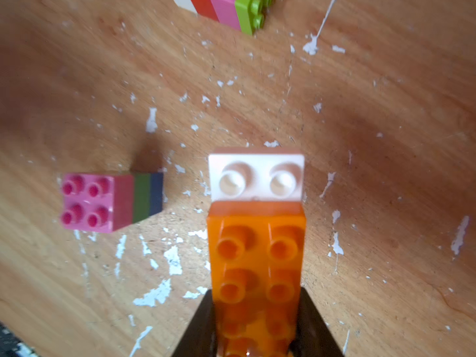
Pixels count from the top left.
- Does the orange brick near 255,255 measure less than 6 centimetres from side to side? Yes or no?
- Yes.
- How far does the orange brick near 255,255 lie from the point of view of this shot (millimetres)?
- 75 millimetres.
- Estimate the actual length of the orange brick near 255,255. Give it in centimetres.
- 5.5 centimetres.
